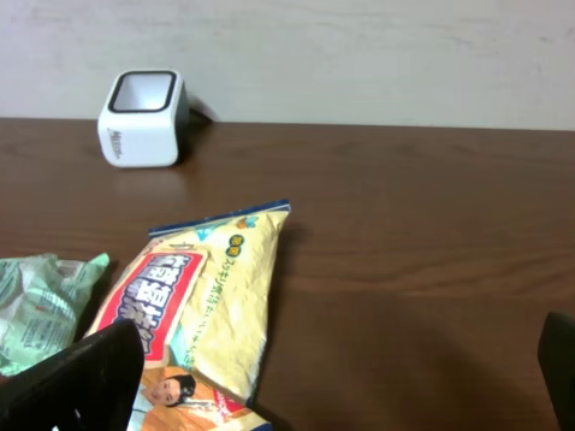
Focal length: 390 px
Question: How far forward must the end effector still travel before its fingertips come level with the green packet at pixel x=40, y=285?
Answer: About 14.1 centimetres

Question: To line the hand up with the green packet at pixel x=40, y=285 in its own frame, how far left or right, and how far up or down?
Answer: Left by 19.7 centimetres, down by 8.0 centimetres

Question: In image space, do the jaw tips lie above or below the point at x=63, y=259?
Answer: Below

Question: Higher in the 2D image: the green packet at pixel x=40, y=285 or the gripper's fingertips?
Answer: The green packet at pixel x=40, y=285

